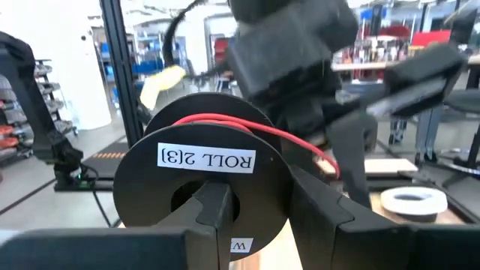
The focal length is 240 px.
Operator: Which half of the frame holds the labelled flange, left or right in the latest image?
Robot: Left
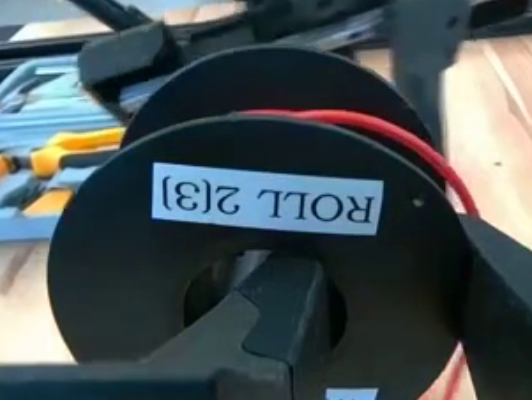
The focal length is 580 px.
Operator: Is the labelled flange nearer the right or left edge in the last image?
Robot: Left
